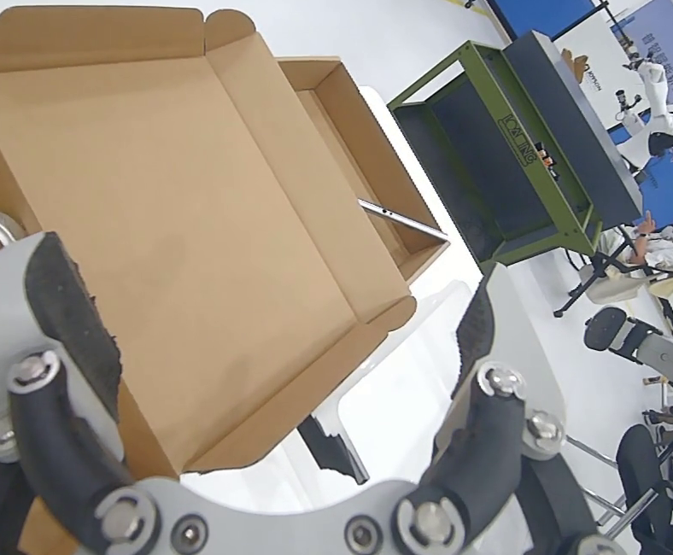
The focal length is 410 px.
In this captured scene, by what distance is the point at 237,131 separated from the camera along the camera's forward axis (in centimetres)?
37.8

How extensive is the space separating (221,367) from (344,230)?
0.185 metres

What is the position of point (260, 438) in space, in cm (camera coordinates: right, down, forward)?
(-4.9, 10.5, 26.8)

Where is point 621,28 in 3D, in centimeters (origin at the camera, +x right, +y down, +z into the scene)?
(316.7, -274.6, 456.3)

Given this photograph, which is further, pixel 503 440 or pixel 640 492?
pixel 640 492

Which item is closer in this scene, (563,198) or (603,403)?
(563,198)

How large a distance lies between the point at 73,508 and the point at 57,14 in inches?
12.48

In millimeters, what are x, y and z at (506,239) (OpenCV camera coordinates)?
(609, -139, 1546)

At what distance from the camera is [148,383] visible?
260 mm

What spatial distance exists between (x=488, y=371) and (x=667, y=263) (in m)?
3.262

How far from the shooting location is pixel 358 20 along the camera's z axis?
2.724 m

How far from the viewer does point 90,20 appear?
0.259 metres

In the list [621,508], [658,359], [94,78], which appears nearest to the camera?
[94,78]

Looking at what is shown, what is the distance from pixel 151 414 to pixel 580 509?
0.801 feet

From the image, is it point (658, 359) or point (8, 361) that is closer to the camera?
point (8, 361)

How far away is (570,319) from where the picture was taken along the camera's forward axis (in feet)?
10.175

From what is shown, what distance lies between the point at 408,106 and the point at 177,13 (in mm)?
1451

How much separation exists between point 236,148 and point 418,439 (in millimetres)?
414

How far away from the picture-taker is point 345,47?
2.476m

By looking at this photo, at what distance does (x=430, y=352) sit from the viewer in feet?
2.020

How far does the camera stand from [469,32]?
179.26 inches

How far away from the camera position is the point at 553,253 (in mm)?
3356

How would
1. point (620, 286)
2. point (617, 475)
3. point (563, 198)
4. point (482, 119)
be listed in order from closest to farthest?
point (563, 198)
point (482, 119)
point (617, 475)
point (620, 286)
